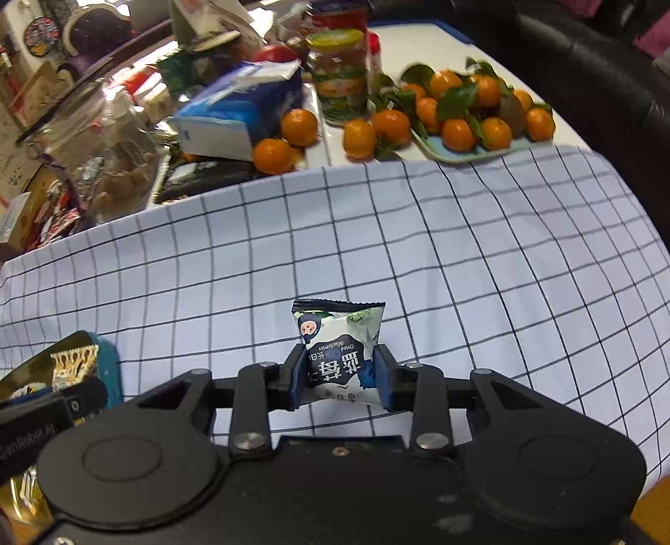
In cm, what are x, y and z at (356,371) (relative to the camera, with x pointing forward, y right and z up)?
(13.0, 0.6, -4.1)

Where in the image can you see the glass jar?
(338, 85)

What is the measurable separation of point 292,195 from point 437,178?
0.14m

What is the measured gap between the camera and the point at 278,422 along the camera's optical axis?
20.7 centimetres

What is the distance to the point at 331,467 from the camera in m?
0.05

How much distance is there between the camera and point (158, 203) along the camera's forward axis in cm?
32.2

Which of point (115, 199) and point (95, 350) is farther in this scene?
point (115, 199)

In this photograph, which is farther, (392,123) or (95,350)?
(392,123)

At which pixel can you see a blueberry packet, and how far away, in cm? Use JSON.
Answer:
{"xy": [339, 336], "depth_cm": 13.7}

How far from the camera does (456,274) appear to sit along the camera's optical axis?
9.74 inches

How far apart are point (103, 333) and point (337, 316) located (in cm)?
29.2

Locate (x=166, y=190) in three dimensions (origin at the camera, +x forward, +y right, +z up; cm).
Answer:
(32.1, -21.1, 10.2)

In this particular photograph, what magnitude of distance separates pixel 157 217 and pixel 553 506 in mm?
352

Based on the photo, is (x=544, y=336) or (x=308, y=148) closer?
(x=544, y=336)

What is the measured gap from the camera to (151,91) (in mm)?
418

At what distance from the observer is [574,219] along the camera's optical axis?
0.849 feet

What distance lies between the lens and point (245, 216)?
0.29 m

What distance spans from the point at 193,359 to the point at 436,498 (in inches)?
9.79

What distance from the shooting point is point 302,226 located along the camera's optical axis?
0.29 meters
